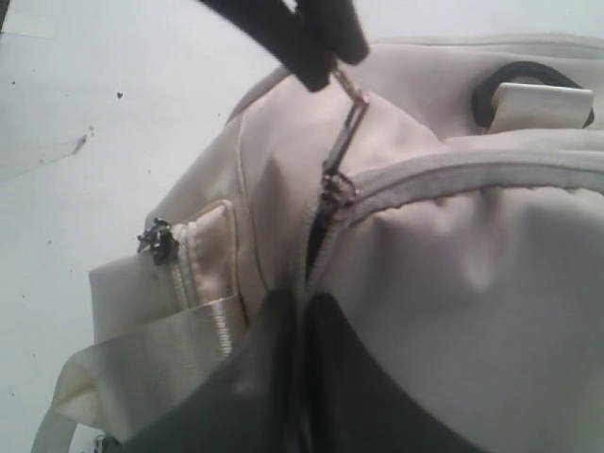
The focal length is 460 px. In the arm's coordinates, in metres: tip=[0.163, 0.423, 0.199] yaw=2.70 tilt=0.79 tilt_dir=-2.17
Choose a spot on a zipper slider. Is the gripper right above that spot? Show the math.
Zipper slider: at (158, 240)
Spot straight below the gripper: (241, 381)
Gap right in the picture ≈ -0.042 m
Gap up in the picture ≈ 0.033 m
Picture right, in the arm's axes = (cos(yaw), sin(yaw)) = (cos(2.70), sin(2.70)) = (-0.904, 0.427)
Picture up, in the arm's axes = (-sin(yaw), cos(yaw)) = (-0.427, -0.904)
Move = gap right · picture right + gap up · picture up = -0.042 · (-0.904, 0.427) + 0.033 · (-0.427, -0.904) = (0.024, -0.048) m
Target = tip + move = (0.163, 0.423) + (0.024, -0.048) = (0.187, 0.375) m
Length of the move = √(0.024² + (-0.048)²) = 0.054 m
Lined up (within 0.02 m)? 0.054 ≥ 0.02, so no
